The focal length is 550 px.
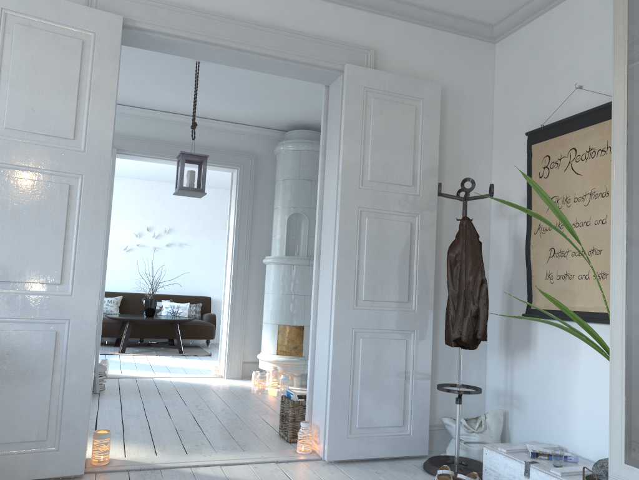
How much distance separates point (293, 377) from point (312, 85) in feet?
9.52

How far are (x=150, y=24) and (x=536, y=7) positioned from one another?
2287mm

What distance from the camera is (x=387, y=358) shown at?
3.31 m

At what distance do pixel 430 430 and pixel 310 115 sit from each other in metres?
3.52

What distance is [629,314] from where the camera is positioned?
4386 mm

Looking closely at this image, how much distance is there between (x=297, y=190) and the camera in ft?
19.4

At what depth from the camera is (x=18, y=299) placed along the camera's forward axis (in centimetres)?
260

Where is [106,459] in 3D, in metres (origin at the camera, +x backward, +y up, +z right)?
(-2.89, -1.09, -1.11)

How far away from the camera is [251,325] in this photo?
619cm

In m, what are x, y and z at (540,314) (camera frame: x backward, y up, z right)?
(-3.20, -0.37, 1.28)

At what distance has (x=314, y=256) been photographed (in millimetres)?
3582

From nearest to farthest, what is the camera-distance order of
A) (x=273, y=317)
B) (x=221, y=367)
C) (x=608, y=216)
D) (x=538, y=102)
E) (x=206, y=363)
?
(x=608, y=216) < (x=538, y=102) < (x=273, y=317) < (x=221, y=367) < (x=206, y=363)

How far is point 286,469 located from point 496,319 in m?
1.63

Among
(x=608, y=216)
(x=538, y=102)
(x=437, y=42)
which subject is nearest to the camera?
(x=608, y=216)

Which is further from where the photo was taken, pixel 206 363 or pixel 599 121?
pixel 206 363

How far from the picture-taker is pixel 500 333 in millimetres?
3554

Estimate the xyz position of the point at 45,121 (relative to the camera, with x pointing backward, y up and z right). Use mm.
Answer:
(-2689, 624, -1330)

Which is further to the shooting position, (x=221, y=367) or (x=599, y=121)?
(x=221, y=367)

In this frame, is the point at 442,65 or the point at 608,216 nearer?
the point at 608,216

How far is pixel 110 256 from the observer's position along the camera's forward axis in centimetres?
944

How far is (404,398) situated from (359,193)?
1.26m

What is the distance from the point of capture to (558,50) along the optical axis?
3.27 metres

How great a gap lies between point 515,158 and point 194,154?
2.41 metres
